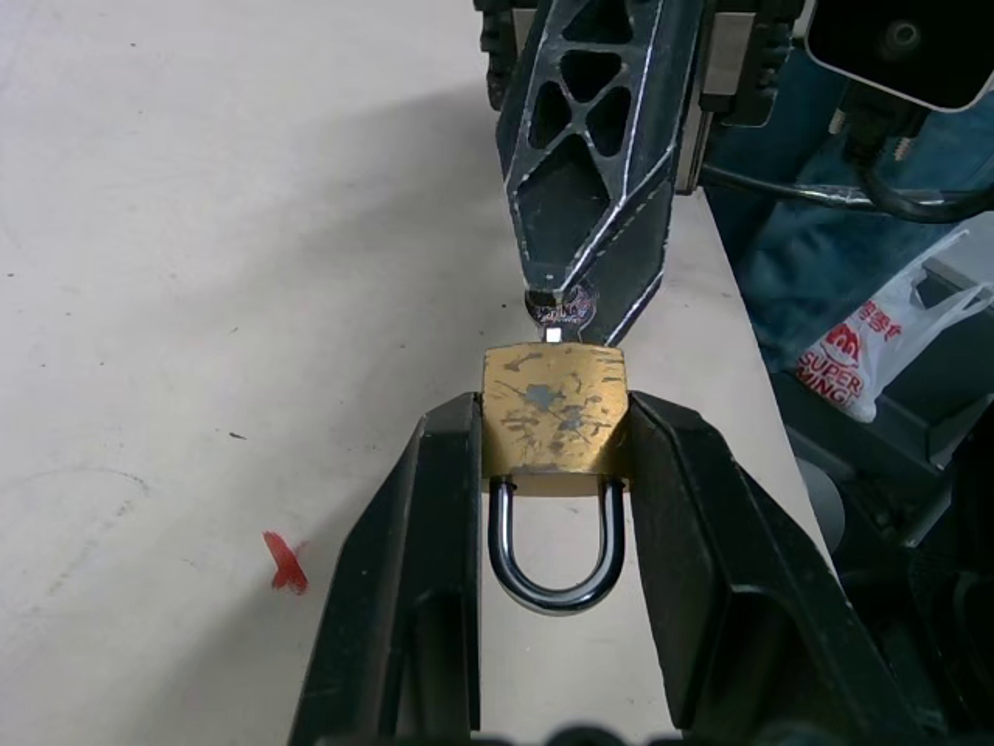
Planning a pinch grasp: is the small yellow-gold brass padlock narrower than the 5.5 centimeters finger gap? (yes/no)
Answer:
yes
